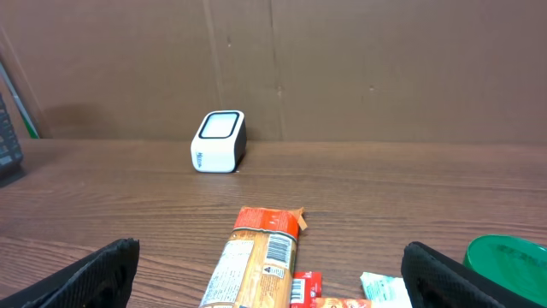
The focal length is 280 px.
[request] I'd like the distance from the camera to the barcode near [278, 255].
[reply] Roughly 11.8 inches from the viewpoint.
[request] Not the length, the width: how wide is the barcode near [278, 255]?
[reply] About 1.0 inches.
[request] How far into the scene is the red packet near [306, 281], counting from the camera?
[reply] Looks like 11.5 inches.
